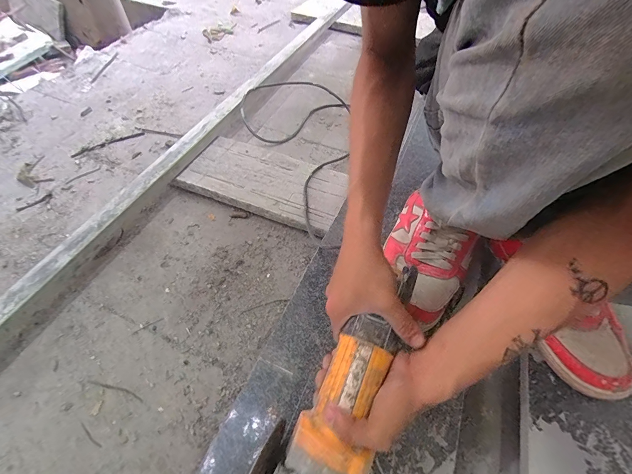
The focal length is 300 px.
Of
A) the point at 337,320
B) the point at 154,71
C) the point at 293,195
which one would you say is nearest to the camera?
the point at 337,320

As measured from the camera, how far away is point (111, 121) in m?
0.729

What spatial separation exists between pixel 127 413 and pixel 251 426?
0.178 m

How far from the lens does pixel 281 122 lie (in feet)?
2.433

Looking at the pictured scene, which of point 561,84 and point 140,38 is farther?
point 140,38

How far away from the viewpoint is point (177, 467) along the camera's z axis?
351 mm

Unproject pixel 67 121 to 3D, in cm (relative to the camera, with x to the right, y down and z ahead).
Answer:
(-61.2, -28.4, 73.5)

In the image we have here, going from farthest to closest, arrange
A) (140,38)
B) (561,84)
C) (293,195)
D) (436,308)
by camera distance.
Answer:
(140,38) → (293,195) → (436,308) → (561,84)

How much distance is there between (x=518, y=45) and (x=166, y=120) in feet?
2.591

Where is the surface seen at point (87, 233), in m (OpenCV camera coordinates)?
(-0.357, -0.005, 0.466)

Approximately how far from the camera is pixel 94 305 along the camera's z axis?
463 millimetres

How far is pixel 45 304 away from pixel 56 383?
13.1cm

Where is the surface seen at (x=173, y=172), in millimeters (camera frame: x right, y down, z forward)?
(-269, -122, 565)

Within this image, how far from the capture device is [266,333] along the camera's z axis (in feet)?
1.444

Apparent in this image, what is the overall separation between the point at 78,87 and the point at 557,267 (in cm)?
111.3

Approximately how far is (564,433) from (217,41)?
1.242m

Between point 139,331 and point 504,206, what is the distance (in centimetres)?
48.6

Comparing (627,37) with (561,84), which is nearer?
(627,37)

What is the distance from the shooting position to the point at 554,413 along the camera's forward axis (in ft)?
1.130

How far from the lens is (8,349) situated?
1.379ft

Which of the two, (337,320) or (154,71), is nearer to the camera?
(337,320)

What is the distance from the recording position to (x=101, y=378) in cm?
40.3

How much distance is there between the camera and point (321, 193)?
565 mm
